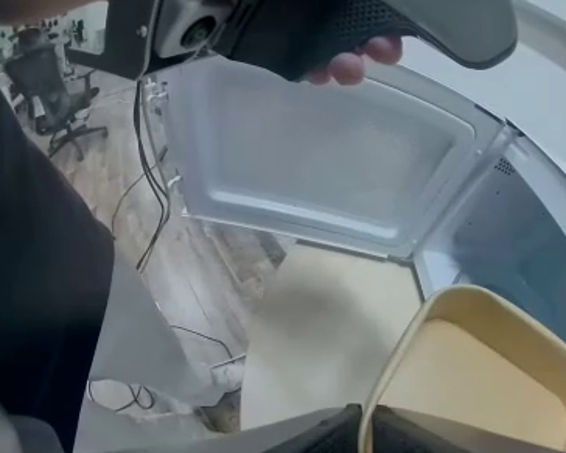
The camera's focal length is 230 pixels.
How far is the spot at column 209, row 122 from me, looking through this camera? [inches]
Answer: 11 inches
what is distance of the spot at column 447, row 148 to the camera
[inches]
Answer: 8 inches
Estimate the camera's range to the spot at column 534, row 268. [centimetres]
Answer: 28 centimetres
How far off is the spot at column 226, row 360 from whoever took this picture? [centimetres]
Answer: 92 centimetres
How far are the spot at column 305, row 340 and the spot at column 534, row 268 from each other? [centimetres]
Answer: 45 centimetres
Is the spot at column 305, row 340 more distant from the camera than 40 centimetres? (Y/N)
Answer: N
